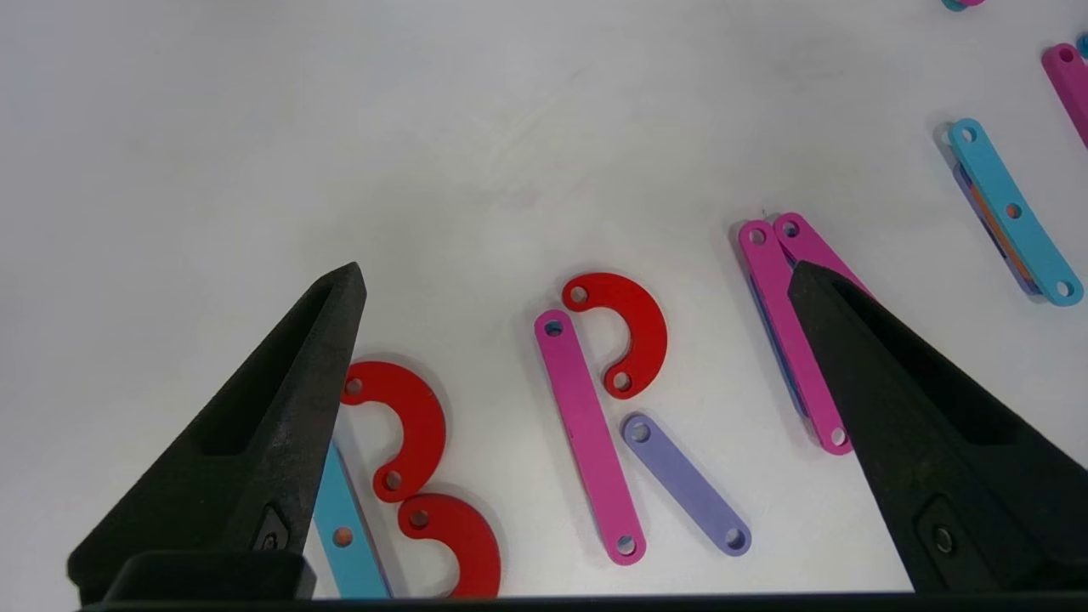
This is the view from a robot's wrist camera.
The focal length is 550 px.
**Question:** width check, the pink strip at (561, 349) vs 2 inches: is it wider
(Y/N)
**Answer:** N

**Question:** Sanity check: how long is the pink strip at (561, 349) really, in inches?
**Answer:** 5.1 inches

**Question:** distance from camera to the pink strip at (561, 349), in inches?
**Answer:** 11.1 inches

